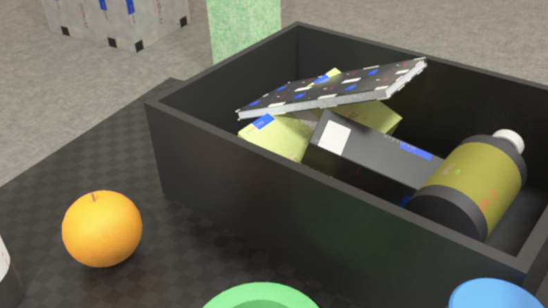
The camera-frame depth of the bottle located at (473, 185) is 0.418 m.
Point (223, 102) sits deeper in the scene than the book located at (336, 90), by 0.088 m.
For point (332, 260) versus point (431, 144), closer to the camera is point (332, 260).
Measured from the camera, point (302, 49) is 0.711 m away.
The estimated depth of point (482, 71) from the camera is 0.569 m.
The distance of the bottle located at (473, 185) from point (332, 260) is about 0.135 m.
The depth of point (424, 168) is 0.510 m.
